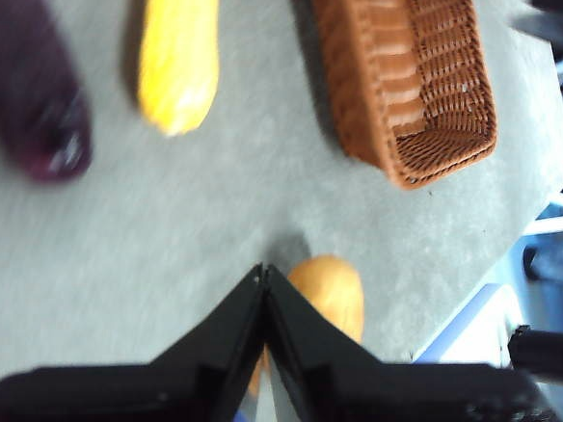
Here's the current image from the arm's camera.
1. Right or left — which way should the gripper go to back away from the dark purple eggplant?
right
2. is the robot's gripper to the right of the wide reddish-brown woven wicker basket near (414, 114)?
no
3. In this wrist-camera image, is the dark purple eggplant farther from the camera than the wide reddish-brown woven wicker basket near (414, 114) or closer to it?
closer
